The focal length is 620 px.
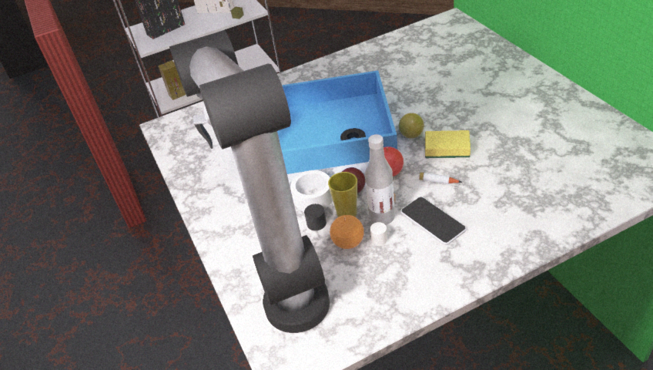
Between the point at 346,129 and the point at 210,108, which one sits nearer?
the point at 210,108

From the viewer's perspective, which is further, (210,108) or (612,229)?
(612,229)

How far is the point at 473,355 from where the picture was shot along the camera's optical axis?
2.03 metres

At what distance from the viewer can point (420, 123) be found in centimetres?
159.2

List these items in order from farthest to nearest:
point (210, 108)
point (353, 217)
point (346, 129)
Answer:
point (346, 129), point (353, 217), point (210, 108)

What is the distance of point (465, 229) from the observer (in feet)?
4.49

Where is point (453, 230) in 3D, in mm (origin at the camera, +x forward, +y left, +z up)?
(1369, -281, -102)

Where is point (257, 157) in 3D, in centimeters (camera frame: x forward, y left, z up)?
(97.3, 10.9, 4.3)

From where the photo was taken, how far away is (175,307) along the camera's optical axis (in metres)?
2.32

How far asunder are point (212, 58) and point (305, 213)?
459 mm

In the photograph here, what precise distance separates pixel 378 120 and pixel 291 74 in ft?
1.25

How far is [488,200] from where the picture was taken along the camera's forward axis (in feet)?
4.71

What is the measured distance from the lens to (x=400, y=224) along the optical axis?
1.41 metres

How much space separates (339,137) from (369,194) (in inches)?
13.36

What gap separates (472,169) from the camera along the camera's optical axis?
1.52 meters

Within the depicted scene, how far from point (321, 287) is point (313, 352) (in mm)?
134

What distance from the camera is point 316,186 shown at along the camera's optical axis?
1.54 meters

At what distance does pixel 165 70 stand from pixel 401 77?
4.192ft

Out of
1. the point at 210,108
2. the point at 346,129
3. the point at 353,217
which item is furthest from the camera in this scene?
the point at 346,129

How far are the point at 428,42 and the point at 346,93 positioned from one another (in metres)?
0.38

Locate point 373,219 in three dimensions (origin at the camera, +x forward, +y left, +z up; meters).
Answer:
(1.414, -0.109, -0.079)

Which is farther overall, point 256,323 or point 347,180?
point 347,180

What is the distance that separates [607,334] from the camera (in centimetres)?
202.7
